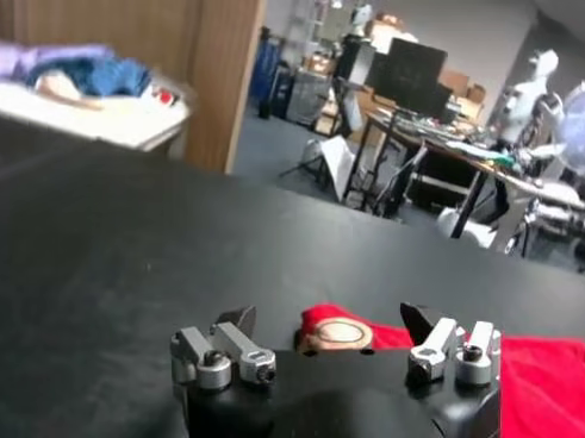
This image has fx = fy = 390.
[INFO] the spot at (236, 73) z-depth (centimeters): 96.6
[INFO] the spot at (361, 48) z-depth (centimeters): 282.5
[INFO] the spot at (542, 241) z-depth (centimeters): 333.7
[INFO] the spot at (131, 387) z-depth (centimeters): 22.3
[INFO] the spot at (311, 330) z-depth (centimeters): 26.7
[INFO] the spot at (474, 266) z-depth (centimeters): 54.2
